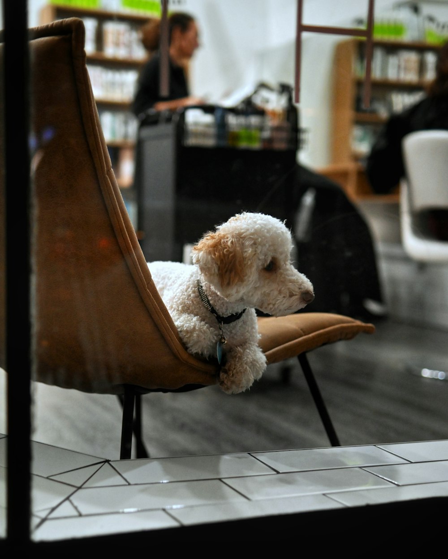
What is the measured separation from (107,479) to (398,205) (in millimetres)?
3255

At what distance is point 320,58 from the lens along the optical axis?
245 cm

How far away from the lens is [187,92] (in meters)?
2.48

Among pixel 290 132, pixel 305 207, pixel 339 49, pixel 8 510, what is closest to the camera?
pixel 8 510

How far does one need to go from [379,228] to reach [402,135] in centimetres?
79

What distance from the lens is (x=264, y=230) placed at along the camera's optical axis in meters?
1.01

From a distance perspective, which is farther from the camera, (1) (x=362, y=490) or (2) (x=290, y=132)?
(2) (x=290, y=132)

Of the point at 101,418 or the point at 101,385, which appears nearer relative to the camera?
the point at 101,385

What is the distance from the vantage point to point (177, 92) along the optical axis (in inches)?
88.9

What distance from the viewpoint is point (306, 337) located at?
1.21 m

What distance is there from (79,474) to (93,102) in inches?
22.3

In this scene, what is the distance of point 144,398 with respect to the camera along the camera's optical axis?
2133 mm

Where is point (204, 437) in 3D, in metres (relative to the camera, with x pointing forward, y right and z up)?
(1.80, -0.06, -0.47)

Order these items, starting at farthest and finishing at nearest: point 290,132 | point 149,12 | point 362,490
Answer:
1. point 149,12
2. point 290,132
3. point 362,490

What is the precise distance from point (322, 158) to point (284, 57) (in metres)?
1.38

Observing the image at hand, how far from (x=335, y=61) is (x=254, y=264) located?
2192mm

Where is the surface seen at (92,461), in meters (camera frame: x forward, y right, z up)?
(0.97, -0.21, -0.29)

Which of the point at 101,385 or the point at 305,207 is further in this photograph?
the point at 305,207

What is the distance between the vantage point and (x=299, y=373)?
244cm

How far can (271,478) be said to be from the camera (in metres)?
0.94

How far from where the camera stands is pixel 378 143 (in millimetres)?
3049

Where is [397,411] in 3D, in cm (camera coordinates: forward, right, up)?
(202, 58, -44)

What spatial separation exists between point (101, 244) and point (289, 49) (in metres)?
1.46
